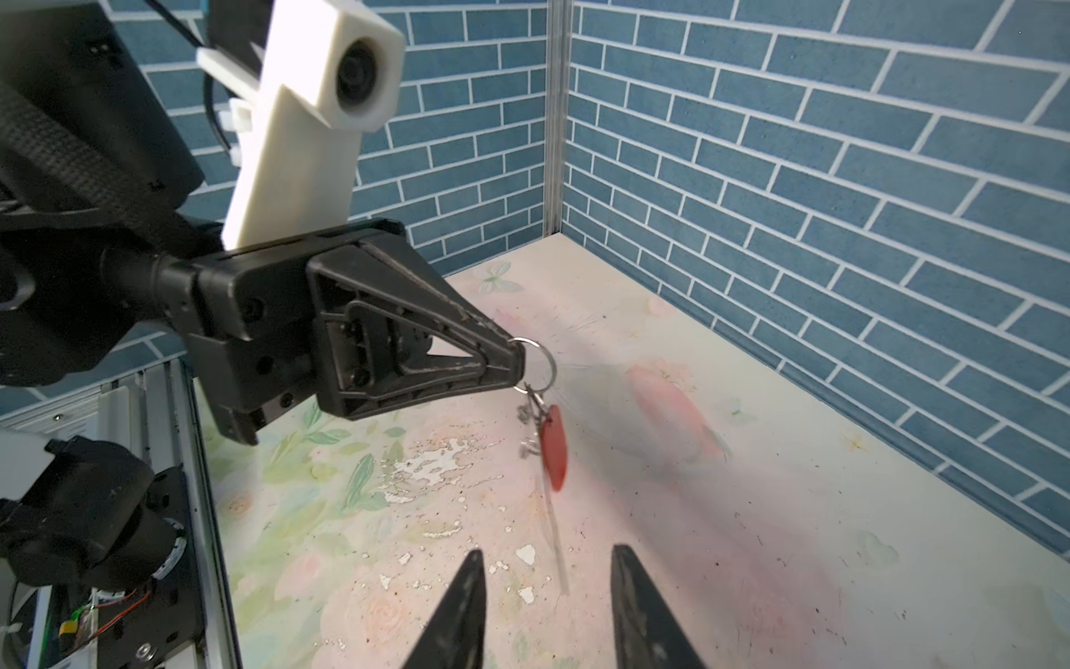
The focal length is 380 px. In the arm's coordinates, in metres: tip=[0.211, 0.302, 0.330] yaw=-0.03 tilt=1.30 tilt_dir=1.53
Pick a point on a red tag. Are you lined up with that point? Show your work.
Red tag: pixel (551, 433)
Spot straight below the gripper: below the image
Gap right in the image ≈ 0.004 m
Gap up in the image ≈ 0.051 m
Image right, in the arm's axes = (cos(yaw), sin(yaw)) = (cos(-0.03), sin(-0.03)) = (1.000, -0.030)
Image up, in the arm's axes = (-sin(yaw), cos(yaw)) = (0.030, 1.000)
Move = gap right × image right + gap up × image up = 0.004 × (1.000, -0.030) + 0.051 × (0.030, 1.000) = (0.006, 0.051) m
Goal = tip + move = (0.211, 0.302) + (0.006, 0.051) = (0.217, 0.353) m
Length of the move = √(0.006² + 0.051²) = 0.051 m
Lined up (within 0.02 m)? 0.051 ≥ 0.02, so no
